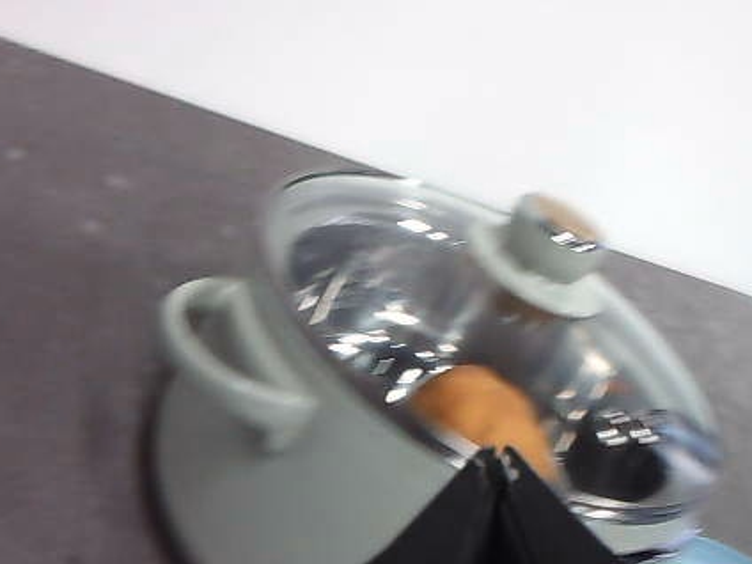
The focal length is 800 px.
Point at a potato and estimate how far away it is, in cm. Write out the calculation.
Location: (479, 410)
Edges: (429, 381), (552, 448)
Size in pixels = √((552 − 429)² + (448 − 381)²) = 140 px
Actual size ≈ 6.6 cm
Depth = focal length × actual size / size in pixels = 800 × 6.6 / 140 = 37.7 cm
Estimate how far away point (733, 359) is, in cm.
96.0
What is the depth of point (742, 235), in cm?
119.2
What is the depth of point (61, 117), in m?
0.62
